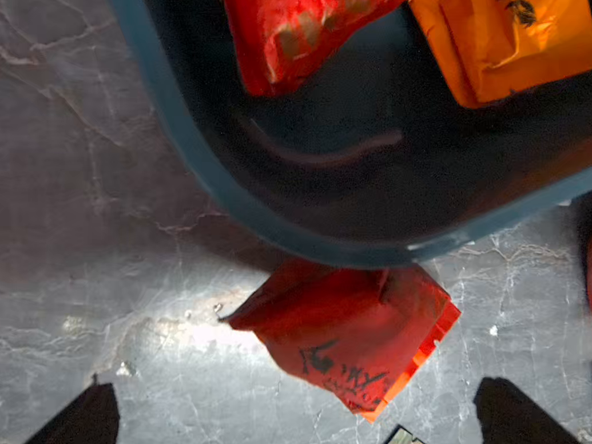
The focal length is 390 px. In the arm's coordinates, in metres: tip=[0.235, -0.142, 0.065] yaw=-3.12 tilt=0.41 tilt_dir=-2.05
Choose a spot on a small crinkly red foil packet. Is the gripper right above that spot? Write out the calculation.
Small crinkly red foil packet: at (346, 335)
Going straight down, the gripper lands at: (289, 368)
Gap right in the picture ~ 0.014 m
Gap up in the picture ~ 0.012 m
Picture right, in the arm's axes = (cos(yaw), sin(yaw)) = (cos(-3.12), sin(-3.12)) = (-1.000, -0.022)
Picture up, in the arm's axes = (-sin(yaw), cos(yaw)) = (0.022, -1.000)
Move = gap right * picture right + gap up * picture up = 0.014 * (-1.000, -0.022) + 0.012 * (0.022, -1.000) = (-0.014, -0.012) m
Target = tip + move = (0.235, -0.142) + (-0.014, -0.012) = (0.221, -0.154) m
Length of the move = sqrt((-0.014)**2 + (-0.012)**2) = 0.018 m
Lined up (within 0.02 m)? 0.018 < 0.02, so yes
